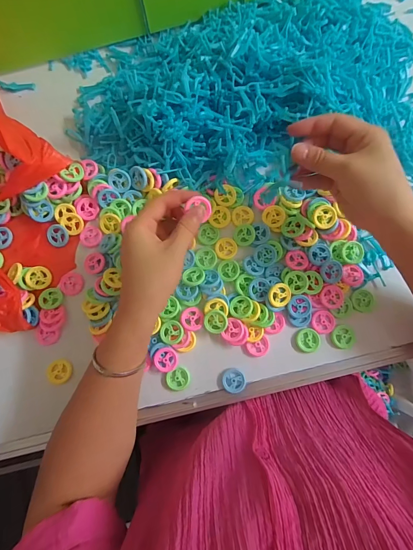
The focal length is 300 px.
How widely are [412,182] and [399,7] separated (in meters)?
0.295

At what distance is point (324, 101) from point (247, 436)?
0.401 meters

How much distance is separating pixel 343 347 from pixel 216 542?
0.806 feet

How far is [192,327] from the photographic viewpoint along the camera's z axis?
0.377m

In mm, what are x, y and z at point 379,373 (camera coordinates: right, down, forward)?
(412, 236, 719)

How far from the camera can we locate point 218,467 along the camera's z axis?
29.8cm

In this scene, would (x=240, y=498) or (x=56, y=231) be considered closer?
(x=240, y=498)

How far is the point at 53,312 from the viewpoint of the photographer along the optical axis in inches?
15.09

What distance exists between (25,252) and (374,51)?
55.3 centimetres

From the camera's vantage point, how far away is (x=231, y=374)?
37.6 centimetres

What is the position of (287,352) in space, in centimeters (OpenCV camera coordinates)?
(10.7, 10.2, 39.7)

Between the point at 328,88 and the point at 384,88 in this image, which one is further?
the point at 384,88

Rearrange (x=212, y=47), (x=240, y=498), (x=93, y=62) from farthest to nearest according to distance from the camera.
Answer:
(x=93, y=62), (x=212, y=47), (x=240, y=498)

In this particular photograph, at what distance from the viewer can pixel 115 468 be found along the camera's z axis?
12.47 inches

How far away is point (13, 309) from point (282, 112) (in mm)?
407

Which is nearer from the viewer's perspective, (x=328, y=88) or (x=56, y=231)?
(x=328, y=88)

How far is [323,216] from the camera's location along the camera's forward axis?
38.2 centimetres

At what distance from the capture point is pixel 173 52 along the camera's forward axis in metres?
0.429

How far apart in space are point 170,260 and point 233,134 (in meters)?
0.203

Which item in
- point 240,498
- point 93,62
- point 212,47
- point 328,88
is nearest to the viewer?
point 240,498

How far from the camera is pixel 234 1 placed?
43.4cm

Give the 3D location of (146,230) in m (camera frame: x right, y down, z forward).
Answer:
(-0.059, -0.044, 0.294)

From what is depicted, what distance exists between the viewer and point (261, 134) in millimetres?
409
